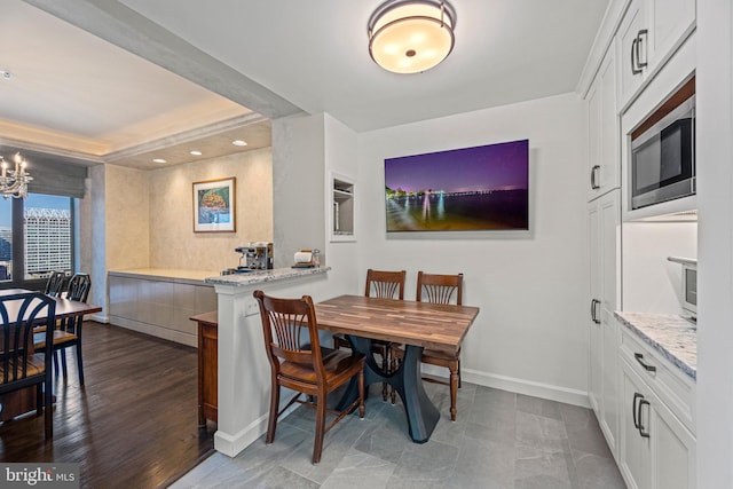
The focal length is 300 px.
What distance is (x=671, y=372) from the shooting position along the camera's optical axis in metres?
1.11

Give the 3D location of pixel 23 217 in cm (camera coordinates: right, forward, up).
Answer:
(-517, 457, 41)

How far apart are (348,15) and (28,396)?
3.45 m

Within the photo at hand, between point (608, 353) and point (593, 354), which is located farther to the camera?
point (593, 354)

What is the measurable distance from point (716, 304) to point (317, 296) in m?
2.44

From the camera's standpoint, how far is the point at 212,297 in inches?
142

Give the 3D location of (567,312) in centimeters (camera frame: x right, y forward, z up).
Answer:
(167, 252, -56)

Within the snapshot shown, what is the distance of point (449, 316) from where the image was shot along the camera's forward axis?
87.9 inches

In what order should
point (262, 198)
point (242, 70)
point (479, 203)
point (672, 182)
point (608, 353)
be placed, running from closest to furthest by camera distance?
point (672, 182)
point (608, 353)
point (242, 70)
point (479, 203)
point (262, 198)

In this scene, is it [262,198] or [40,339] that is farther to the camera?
[262,198]

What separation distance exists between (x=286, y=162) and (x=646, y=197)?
2.74 meters

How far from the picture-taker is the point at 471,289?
9.43ft

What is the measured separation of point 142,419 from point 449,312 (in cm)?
248

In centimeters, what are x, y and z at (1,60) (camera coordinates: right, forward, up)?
(-305, 254, 154)

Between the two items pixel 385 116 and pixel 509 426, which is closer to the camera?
pixel 509 426

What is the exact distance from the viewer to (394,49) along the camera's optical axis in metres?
1.59

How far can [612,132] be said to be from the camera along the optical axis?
5.77ft

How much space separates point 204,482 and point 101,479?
0.59m

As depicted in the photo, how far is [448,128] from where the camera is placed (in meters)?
2.95

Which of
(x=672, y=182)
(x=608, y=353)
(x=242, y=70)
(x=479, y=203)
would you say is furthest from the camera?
(x=479, y=203)

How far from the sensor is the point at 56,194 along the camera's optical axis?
4.63 m

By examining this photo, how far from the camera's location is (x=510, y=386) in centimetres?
271

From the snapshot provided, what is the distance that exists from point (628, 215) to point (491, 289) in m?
1.38
